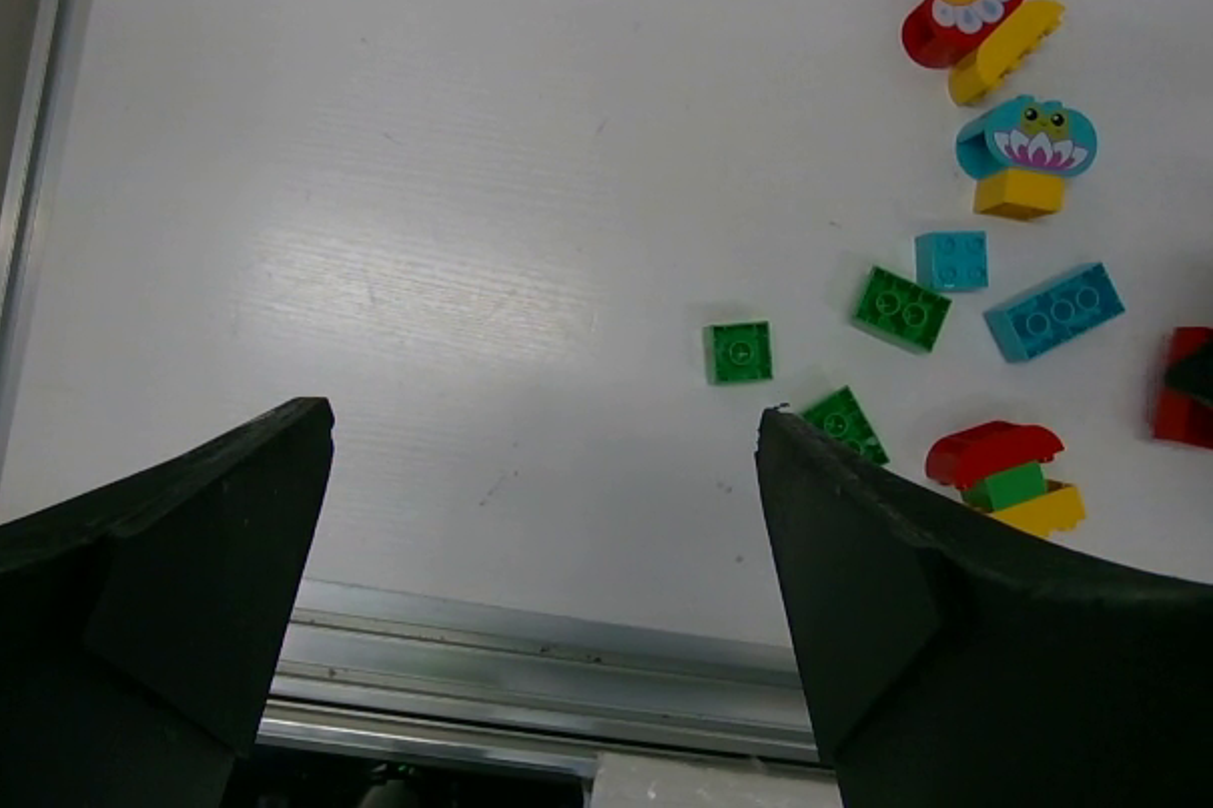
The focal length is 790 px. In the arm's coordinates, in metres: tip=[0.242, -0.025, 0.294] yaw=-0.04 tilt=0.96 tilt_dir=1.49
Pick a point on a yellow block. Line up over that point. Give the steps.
Yellow block: at (1037, 17)
Where the gripper would land: (525, 404)
Gap right in the image ≈ 0.274 m
Gap up in the image ≈ 0.213 m
Image right, in the arm's axes = (cos(yaw), sin(yaw)) = (cos(-0.04), sin(-0.04)) = (0.999, -0.040)
Image up, in the arm's axes = (-sin(yaw), cos(yaw)) = (0.040, 0.999)
Move = gap right * image right + gap up * image up = 0.274 * (0.999, -0.040) + 0.213 * (0.040, 0.999) = (0.282, 0.202) m
Target = tip + move = (0.242, -0.025) + (0.282, 0.202) = (0.524, 0.177) m
Distance to move = sqrt(0.282^2 + 0.202^2) = 0.347 m
Lined up before moving (within 0.02 m)? 0.347 >= 0.02, so no
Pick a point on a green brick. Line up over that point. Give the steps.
Green brick: at (899, 311)
Where the gripper would land: (525, 404)
Gap right in the image ≈ 0.201 m
Gap up in the image ≈ 0.052 m
Image right, in the arm's axes = (cos(yaw), sin(yaw)) = (cos(-0.04), sin(-0.04)) = (0.999, -0.040)
Image up, in the arm's axes = (-sin(yaw), cos(yaw)) = (0.040, 0.999)
Move = gap right * image right + gap up * image up = 0.201 * (0.999, -0.040) + 0.052 * (0.040, 0.999) = (0.203, 0.044) m
Target = tip + move = (0.242, -0.025) + (0.203, 0.044) = (0.445, 0.019) m
Distance to move = sqrt(0.203^2 + 0.044^2) = 0.208 m
Lined up before moving (within 0.02 m)? 0.208 >= 0.02, so no
